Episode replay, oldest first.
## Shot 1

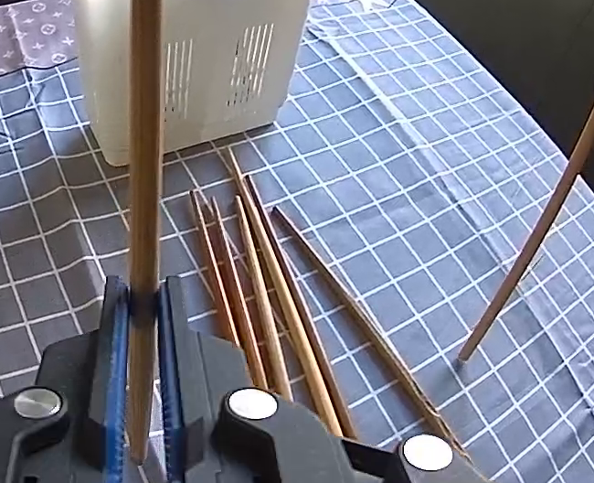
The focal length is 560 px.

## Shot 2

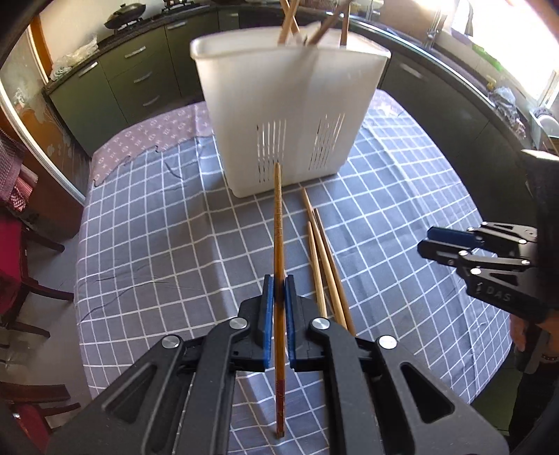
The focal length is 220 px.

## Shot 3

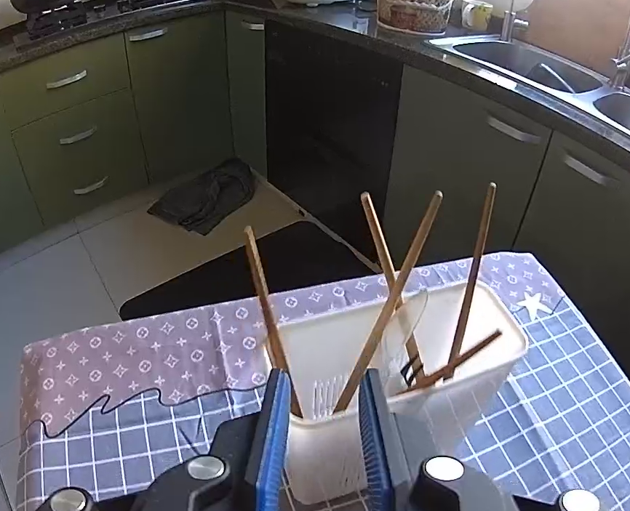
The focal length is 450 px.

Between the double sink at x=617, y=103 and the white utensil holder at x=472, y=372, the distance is 103.7 centimetres.
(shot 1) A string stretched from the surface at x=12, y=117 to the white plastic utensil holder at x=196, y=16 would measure 17.0 centimetres.
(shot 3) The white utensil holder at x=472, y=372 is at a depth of 21.7 centimetres.
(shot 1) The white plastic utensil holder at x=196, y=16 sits 27.9 centimetres from the camera.
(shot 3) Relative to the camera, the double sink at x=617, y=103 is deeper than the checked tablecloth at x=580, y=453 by 54.9 centimetres.
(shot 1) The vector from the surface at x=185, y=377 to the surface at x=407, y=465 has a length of 3.9 centimetres.
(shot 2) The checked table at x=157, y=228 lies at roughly 21.2 centimetres from the camera.
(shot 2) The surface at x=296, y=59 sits 10.0 centimetres from the camera.
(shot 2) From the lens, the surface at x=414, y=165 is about 26.8 centimetres away.
